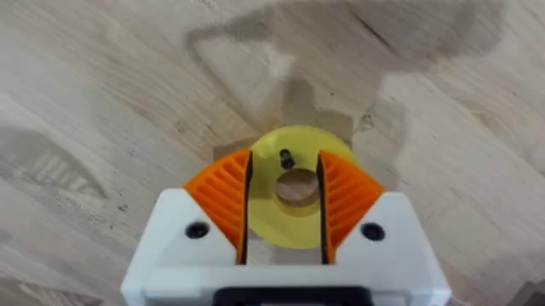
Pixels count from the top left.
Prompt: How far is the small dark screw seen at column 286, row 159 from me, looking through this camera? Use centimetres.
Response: 20.7

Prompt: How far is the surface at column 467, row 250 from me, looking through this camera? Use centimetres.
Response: 24.4

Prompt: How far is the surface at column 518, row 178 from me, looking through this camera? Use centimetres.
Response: 22.6

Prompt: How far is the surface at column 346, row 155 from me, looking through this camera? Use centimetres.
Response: 21.1

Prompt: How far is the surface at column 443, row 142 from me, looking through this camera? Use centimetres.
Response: 22.0

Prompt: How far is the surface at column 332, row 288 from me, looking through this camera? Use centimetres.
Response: 10.8

